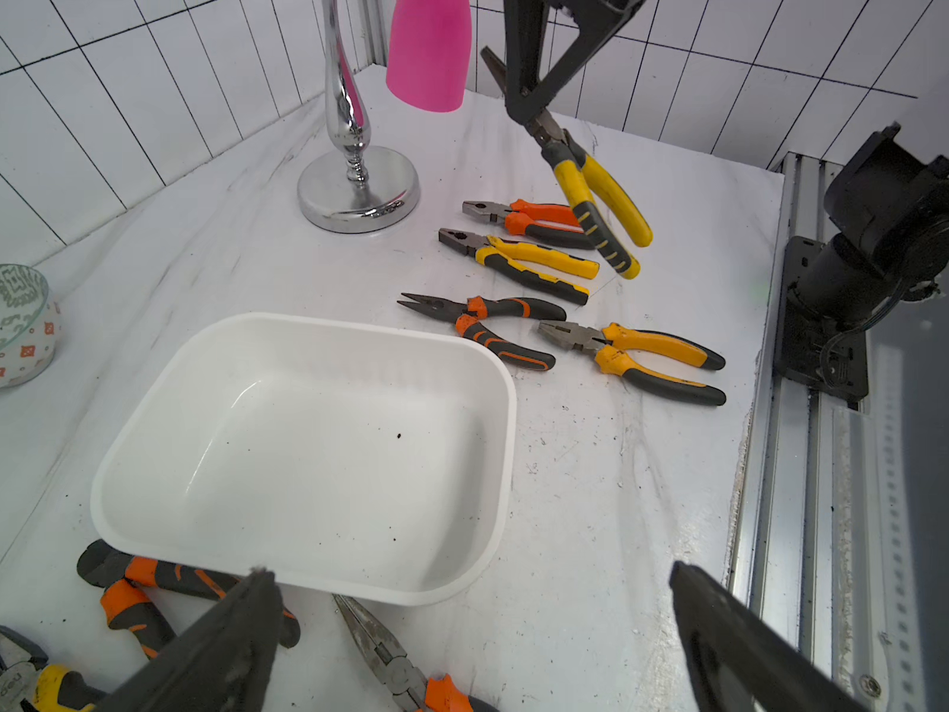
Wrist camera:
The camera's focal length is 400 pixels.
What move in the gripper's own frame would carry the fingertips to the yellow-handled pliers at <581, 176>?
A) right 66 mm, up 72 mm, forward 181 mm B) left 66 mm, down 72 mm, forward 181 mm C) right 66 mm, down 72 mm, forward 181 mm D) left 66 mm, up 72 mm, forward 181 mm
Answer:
A
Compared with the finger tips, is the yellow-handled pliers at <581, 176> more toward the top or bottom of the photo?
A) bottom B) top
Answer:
B
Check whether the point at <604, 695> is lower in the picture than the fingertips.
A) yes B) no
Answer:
A
